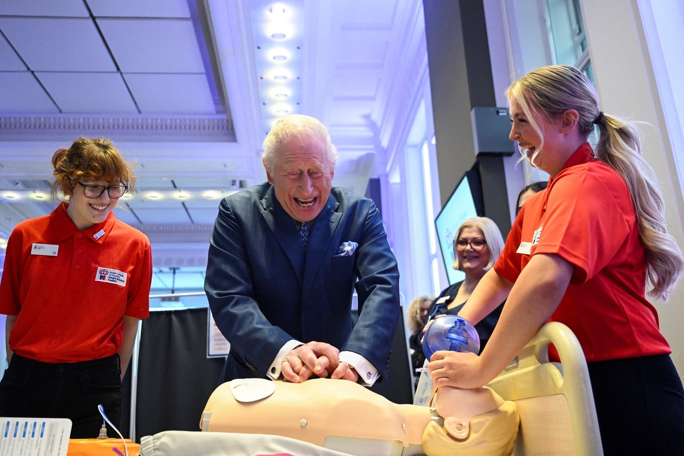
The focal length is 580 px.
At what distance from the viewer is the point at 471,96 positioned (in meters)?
3.49

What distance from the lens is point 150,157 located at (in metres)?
7.67

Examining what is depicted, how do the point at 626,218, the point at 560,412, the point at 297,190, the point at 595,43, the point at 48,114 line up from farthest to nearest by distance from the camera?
the point at 48,114 → the point at 595,43 → the point at 297,190 → the point at 626,218 → the point at 560,412

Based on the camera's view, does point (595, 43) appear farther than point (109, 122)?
No

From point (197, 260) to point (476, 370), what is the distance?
11.5 meters

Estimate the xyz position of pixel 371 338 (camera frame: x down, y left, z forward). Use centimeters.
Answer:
(26, -7, 138)

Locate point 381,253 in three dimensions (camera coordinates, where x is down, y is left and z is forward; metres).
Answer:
(0.07, -0.11, 1.61)

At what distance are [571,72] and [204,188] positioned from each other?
26.6 ft

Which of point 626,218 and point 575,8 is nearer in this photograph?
point 626,218

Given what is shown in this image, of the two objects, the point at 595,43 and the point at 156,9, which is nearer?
the point at 595,43

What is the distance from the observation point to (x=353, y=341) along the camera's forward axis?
137cm

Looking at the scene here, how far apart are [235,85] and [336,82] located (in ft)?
4.05

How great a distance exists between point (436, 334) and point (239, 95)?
573cm

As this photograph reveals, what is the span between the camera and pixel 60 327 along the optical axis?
180cm

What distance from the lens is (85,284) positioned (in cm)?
187

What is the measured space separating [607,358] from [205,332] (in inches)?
112

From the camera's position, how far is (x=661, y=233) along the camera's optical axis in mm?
1076

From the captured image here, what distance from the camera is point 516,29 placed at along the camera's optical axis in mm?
3516

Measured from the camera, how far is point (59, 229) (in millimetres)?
1915

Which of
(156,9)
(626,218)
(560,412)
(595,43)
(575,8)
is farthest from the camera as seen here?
(156,9)

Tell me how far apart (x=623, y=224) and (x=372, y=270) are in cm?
70

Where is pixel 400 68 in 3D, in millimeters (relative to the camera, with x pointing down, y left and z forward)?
(-1713, -632, 6242)

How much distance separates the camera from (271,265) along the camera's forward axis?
1.58m
